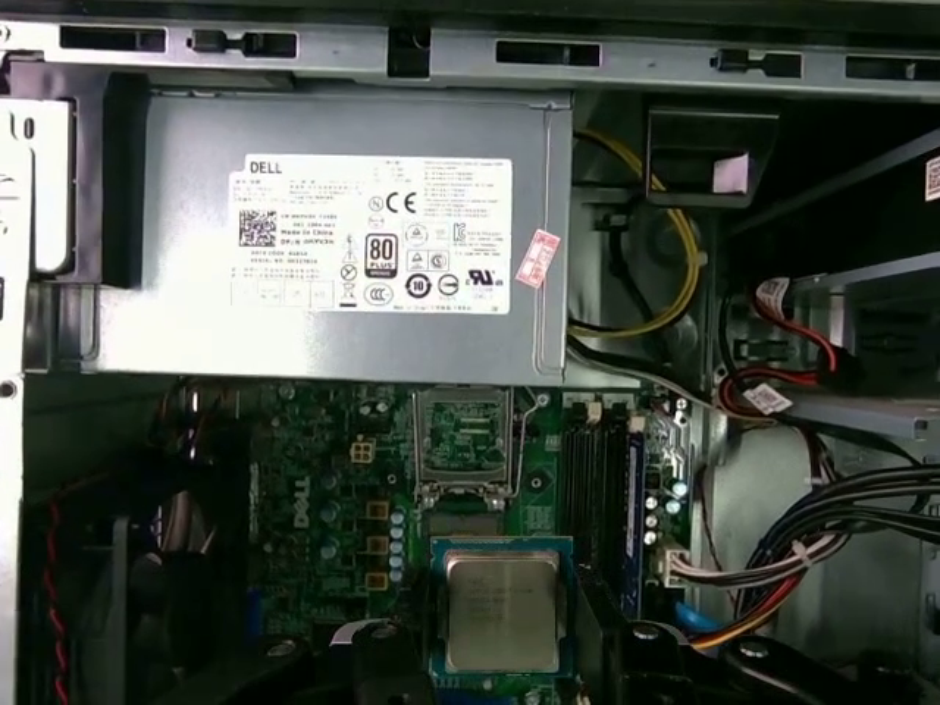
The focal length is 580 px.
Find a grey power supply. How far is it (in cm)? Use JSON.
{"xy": [331, 235], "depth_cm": 15.8}
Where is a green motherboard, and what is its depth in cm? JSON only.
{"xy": [317, 498], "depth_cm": 29.9}
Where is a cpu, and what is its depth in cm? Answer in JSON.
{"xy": [501, 608], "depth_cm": 14.9}
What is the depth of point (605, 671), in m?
0.108
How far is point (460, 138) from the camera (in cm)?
15.8
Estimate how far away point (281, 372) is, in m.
0.159
